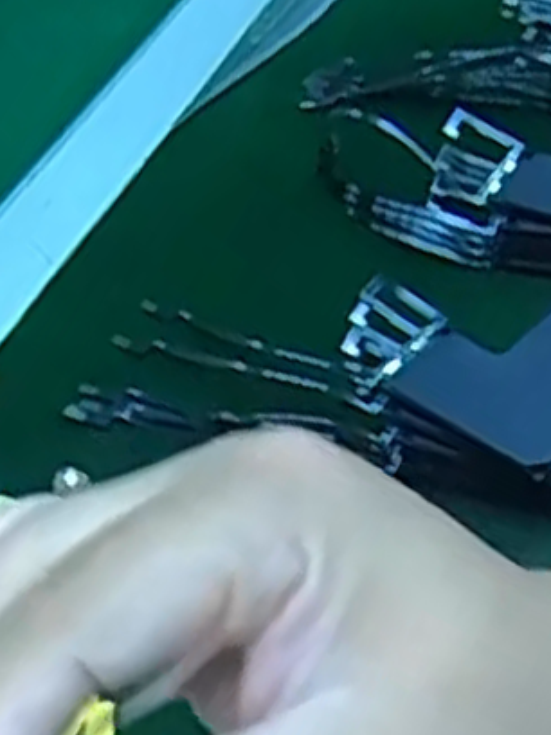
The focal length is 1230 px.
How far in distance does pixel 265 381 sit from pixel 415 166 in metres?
0.100

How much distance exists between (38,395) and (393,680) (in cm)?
27.1

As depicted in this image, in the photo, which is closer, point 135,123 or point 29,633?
point 29,633

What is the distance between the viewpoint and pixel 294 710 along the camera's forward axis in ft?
0.535

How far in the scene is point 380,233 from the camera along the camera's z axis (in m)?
0.437

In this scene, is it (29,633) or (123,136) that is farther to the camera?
(123,136)

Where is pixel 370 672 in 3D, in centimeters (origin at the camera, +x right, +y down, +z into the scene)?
(1.3, 4.1, 16.4)

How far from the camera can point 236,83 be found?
54.1cm

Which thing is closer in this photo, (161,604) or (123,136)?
(161,604)

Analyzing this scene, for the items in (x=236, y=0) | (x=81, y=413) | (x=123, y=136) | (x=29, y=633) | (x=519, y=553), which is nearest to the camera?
(x=29, y=633)

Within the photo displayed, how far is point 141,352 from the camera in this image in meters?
0.420

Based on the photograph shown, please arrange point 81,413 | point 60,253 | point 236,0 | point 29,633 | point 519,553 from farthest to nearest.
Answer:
point 236,0
point 60,253
point 81,413
point 519,553
point 29,633

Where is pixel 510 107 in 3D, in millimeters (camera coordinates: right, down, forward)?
(96, -107, 501)

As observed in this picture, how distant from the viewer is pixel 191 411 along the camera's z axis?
39.4 centimetres

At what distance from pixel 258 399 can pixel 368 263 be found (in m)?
0.089

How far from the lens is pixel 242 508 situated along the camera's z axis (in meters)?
0.166

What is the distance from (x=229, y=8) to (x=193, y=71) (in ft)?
0.188

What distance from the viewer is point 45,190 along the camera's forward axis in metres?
0.495

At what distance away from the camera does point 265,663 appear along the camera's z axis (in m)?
0.168

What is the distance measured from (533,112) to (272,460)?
36.1cm

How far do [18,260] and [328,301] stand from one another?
0.379 ft

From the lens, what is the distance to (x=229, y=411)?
0.383m

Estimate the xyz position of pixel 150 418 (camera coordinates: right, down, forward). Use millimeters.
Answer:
(-40, 17, 398)
